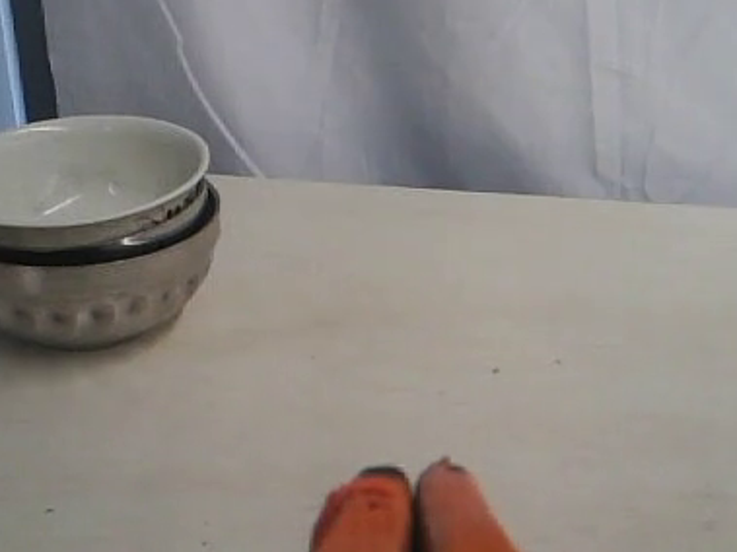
Question: What depth does the camera see the spot at x=306, y=541 at? Reply in plain English.
Answer: Depth: 373 millimetres.

Question: What depth does the camera see the spot at x=154, y=226 at? Reply in plain English.
Answer: Depth: 447 millimetres.

Question: What depth does the camera see the spot at x=10, y=512 at? Reply in plain English.
Answer: Depth: 378 millimetres.

Question: What depth does the camera see the spot at x=576, y=430 at? Reply in plain English.
Answer: Depth: 446 millimetres.

Question: What depth does the camera see the spot at x=463, y=14 at? Reply in plain English.
Answer: Depth: 690 millimetres.

Question: What depth does the camera see the spot at x=459, y=348 at? Reply in plain English.
Answer: Depth: 505 millimetres.

Question: Depth estimate for the spot at x=135, y=61, please. Reply in plain English.
Answer: Approximately 729 millimetres.

